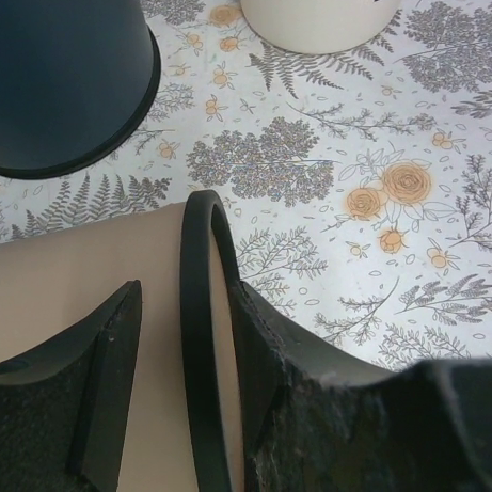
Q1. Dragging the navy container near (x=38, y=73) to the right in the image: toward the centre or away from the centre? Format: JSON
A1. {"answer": "toward the centre"}

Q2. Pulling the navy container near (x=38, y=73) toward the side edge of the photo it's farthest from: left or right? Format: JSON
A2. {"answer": "right"}

